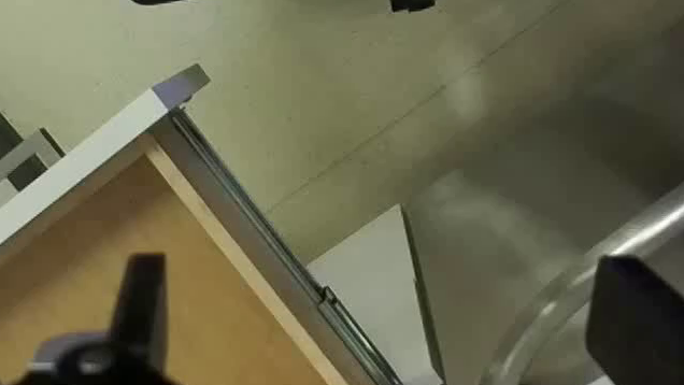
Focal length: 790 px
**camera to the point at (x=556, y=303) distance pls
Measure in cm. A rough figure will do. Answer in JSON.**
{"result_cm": 56}

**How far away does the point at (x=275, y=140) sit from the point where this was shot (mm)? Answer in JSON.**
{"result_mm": 1349}

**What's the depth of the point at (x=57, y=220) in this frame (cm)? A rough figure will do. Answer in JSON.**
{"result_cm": 63}

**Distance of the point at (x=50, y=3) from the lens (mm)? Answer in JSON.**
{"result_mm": 1287}

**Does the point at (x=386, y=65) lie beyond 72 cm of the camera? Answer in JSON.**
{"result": true}

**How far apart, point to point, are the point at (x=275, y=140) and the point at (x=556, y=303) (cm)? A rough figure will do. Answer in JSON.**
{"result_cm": 84}

